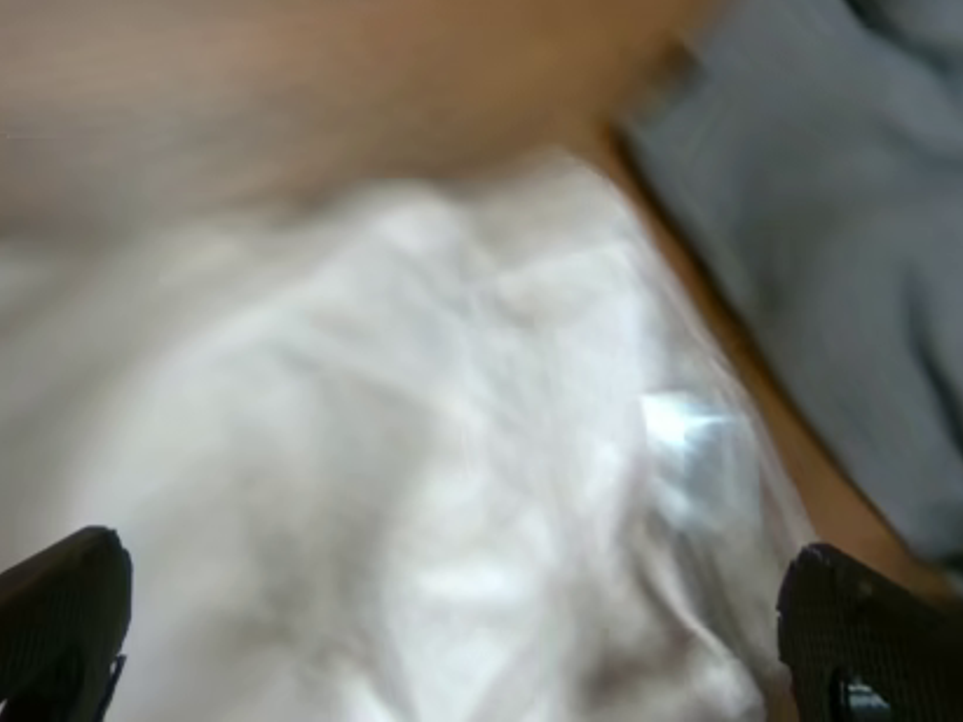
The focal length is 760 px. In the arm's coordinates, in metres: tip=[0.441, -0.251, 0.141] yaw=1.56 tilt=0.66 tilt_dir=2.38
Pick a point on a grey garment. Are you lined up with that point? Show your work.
Grey garment: pixel (929, 184)
Spot straight below the gripper: (224, 418)
Gap right in the image ≈ 0.328 m
Gap up in the image ≈ 0.096 m
Image right, in the arm's axes = (cos(yaw), sin(yaw)) = (cos(1.56), sin(1.56)) = (0.011, 1.000)
Image up, in the arm's axes = (-sin(yaw), cos(yaw)) = (-1.000, 0.011)
Move = gap right · image right + gap up · image up = 0.328 · (0.011, 1.000) + 0.096 · (-1.000, 0.011) = (-0.092, 0.329) m
Goal = tip + move = (0.441, -0.251) + (-0.092, 0.329) = (0.349, 0.078) m
Length of the move = √((-0.092)² + 0.329²) = 0.342 m
Lined up (within 0.02 m)? 0.342 ≥ 0.02, so no
